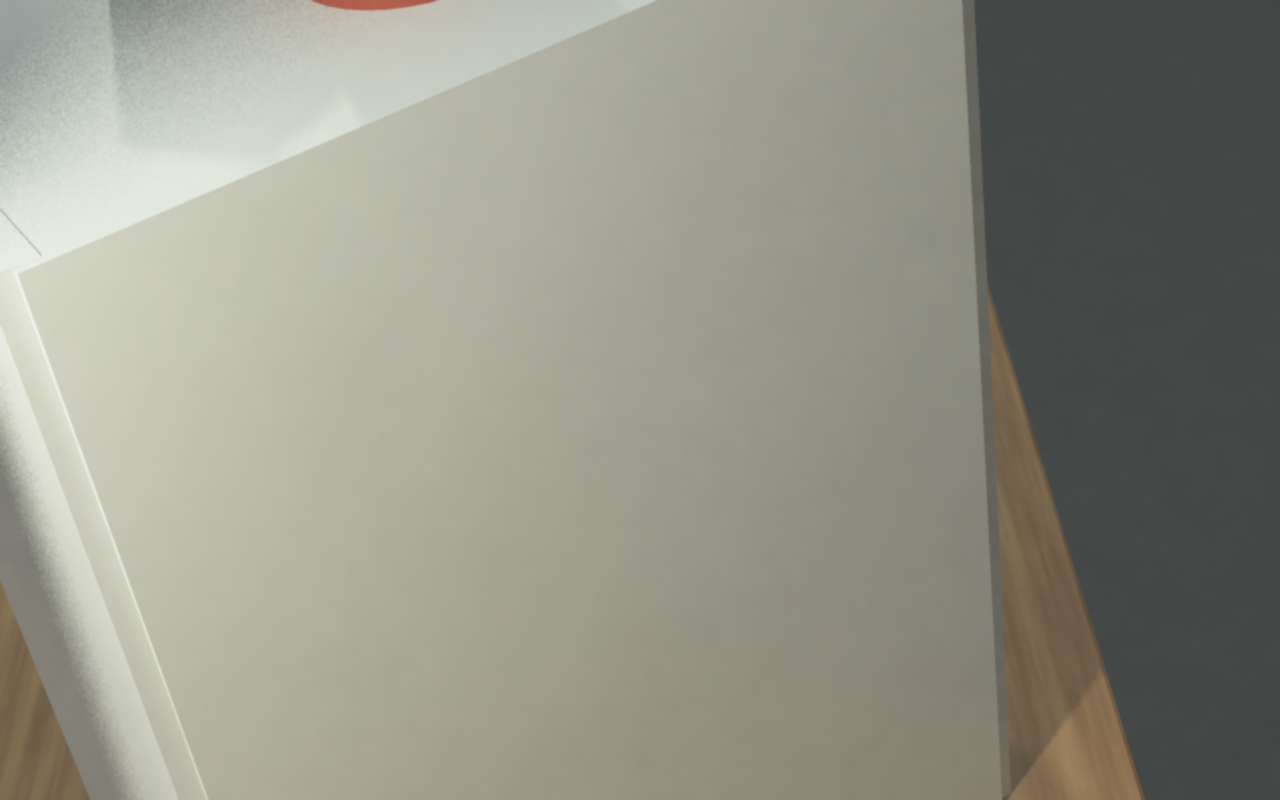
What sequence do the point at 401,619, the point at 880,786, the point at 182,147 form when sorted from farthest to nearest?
the point at 880,786 → the point at 401,619 → the point at 182,147

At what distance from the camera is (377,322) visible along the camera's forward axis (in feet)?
2.10

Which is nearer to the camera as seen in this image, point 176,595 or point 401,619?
point 176,595

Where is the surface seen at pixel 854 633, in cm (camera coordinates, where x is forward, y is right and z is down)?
(82.8, 8.1, 8.8)

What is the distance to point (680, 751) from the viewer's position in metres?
0.80

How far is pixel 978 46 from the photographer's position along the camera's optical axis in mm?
2898

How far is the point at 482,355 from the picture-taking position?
2.186ft

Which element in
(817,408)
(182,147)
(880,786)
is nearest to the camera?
(182,147)

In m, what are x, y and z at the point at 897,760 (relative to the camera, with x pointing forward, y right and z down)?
(0.881, 0.103, 0.144)

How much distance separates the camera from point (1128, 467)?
2.18 metres

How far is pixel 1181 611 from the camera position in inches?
79.19

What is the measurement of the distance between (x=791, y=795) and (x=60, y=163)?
392mm

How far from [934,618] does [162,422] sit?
35.2cm

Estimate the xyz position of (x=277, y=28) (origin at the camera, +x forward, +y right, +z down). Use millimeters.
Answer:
(661, -109, -111)

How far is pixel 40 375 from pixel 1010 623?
1.840 ft

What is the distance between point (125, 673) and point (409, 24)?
0.21 metres

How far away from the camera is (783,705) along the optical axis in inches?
32.44

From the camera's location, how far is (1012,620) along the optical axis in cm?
102.8

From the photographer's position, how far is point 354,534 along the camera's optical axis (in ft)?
2.20

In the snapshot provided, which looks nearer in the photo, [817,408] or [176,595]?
[176,595]

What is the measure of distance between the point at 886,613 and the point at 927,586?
0.066 ft

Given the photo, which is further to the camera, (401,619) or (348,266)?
(401,619)

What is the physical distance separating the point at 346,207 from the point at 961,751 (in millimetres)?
410
